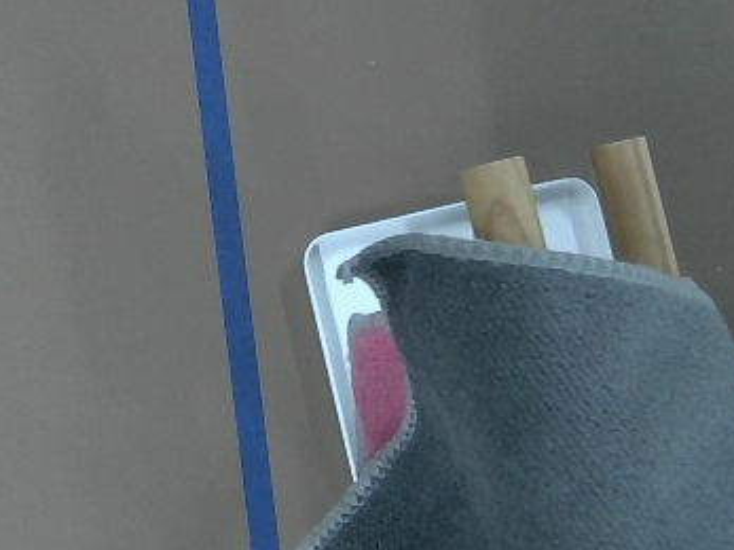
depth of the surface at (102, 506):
33.5 cm
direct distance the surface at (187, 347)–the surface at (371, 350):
8.2 cm
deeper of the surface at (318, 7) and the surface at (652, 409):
the surface at (318, 7)
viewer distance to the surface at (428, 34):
35.7 cm
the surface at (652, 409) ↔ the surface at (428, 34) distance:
18.2 cm
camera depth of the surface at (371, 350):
29.0 cm
